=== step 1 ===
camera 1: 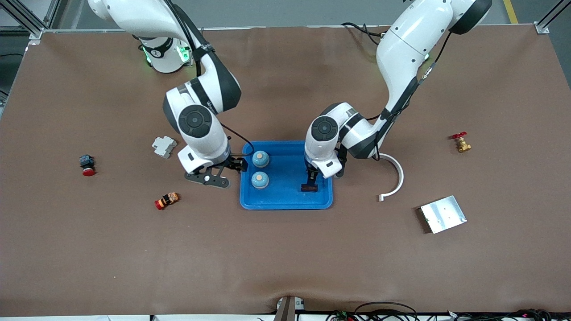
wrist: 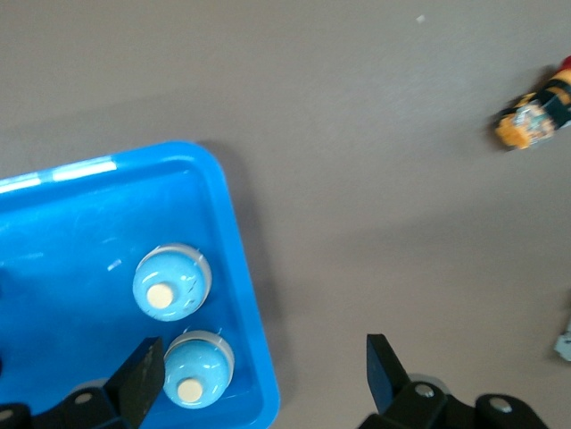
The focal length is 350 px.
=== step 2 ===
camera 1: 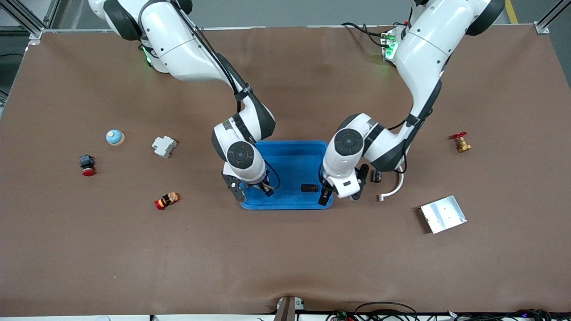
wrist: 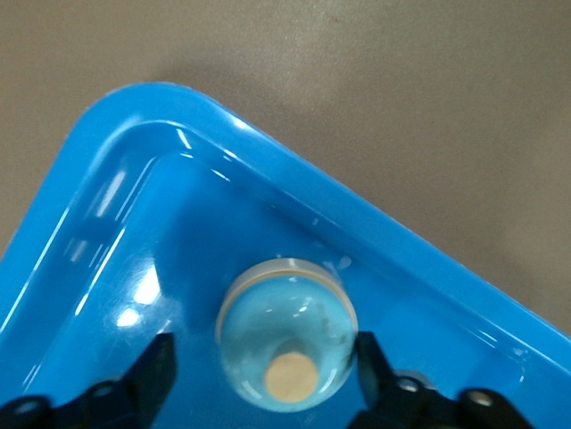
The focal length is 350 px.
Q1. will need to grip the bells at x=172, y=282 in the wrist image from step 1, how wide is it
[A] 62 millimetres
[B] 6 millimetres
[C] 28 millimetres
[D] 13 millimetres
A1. A

